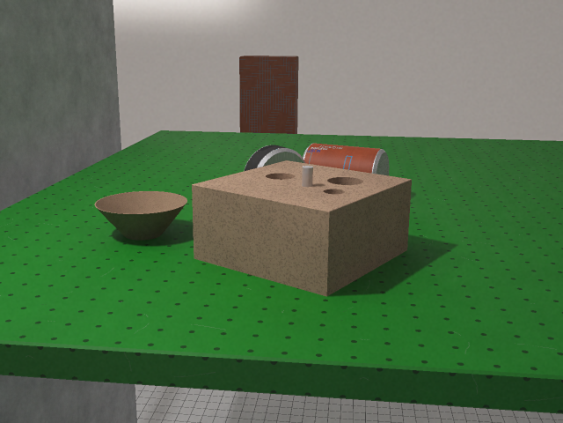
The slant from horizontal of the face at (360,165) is 59 degrees.
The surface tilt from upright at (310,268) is 0 degrees.
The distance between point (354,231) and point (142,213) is 295 millimeters.
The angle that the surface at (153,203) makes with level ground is 52 degrees.
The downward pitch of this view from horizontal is 16 degrees.
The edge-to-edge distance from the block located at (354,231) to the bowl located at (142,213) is 52 millimeters.
